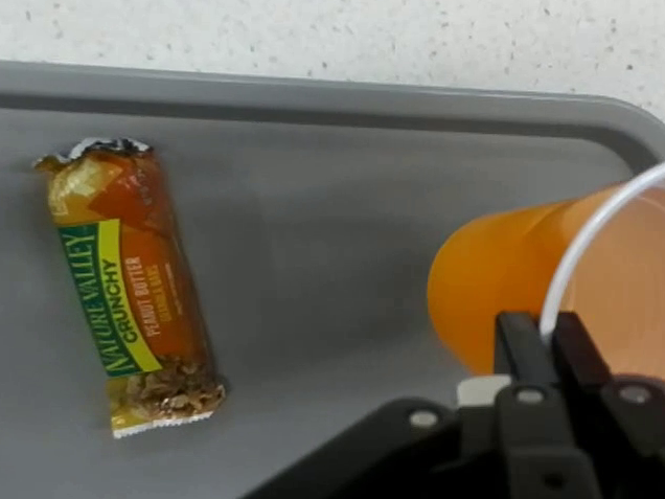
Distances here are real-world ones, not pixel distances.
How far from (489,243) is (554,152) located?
4.38 inches

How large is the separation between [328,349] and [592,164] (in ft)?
0.465

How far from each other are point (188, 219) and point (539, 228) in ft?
0.574

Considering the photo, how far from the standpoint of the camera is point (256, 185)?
32.0 centimetres

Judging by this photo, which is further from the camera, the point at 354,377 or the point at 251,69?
the point at 354,377

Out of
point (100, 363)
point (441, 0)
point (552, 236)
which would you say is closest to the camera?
point (552, 236)

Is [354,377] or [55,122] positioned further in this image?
[354,377]

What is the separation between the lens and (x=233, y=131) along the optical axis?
1.024ft

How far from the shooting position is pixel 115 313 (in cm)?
30.8

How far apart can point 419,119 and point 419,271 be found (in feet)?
0.220

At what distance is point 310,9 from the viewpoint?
0.299 m

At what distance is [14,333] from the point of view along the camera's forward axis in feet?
1.116

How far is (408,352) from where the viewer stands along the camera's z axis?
1.149 feet

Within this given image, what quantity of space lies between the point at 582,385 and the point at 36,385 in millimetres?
281

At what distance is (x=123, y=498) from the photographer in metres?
0.374

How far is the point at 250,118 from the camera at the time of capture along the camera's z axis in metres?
0.310

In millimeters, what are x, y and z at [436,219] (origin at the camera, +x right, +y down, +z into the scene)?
(45, -13, 327)

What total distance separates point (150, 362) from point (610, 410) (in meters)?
0.229

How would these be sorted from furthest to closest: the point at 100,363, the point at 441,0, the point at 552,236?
the point at 100,363 > the point at 441,0 > the point at 552,236

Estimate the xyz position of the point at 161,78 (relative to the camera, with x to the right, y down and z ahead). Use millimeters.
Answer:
(-65, -65, 304)

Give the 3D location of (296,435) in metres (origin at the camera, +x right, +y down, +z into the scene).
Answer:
(-0.017, 0.089, 0.364)

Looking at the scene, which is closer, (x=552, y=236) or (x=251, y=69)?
(x=552, y=236)

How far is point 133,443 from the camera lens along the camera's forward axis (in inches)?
14.23
